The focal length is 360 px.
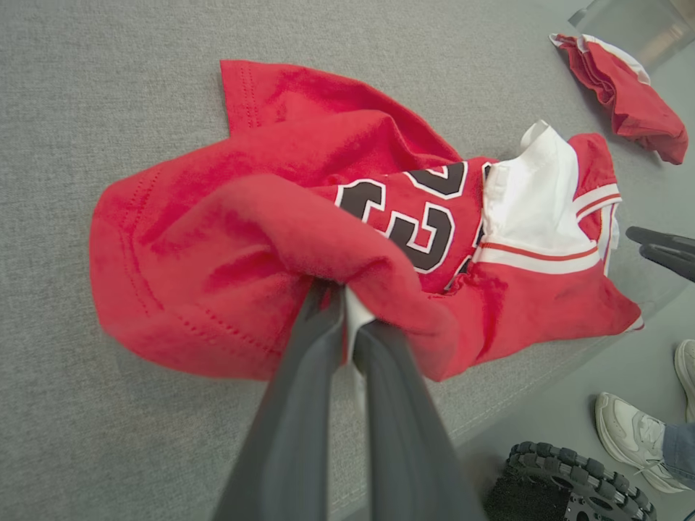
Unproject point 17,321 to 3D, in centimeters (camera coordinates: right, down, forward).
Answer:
(-13.3, 2.5, 13.2)

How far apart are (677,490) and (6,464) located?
1.065 meters

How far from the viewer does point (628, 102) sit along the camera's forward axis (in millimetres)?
389

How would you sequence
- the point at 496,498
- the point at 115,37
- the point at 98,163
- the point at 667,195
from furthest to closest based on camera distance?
the point at 496,498 > the point at 667,195 > the point at 115,37 > the point at 98,163

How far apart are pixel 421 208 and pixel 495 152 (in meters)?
0.146

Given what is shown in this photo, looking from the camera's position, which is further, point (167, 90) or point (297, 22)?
point (297, 22)

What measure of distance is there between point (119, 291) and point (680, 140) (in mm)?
584

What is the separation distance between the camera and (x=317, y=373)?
0.067m

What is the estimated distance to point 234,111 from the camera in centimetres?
19.4

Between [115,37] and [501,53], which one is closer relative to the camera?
[115,37]

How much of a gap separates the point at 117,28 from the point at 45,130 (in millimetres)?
80

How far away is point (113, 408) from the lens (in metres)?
0.141

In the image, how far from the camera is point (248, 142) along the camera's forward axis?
178 mm

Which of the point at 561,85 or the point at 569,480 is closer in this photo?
the point at 561,85

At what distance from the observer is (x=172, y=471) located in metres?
0.148

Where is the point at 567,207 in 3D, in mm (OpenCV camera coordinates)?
(162, -39, 260)

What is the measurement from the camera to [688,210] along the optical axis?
471 millimetres

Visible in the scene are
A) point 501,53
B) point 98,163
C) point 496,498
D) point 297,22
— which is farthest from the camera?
point 496,498

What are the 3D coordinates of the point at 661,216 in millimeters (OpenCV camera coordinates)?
(374, -52, 419)

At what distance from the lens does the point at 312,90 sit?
21.7cm

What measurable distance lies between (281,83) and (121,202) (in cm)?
11.7

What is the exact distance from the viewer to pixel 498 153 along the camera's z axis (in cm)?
29.8

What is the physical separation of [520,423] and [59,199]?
74.0 cm
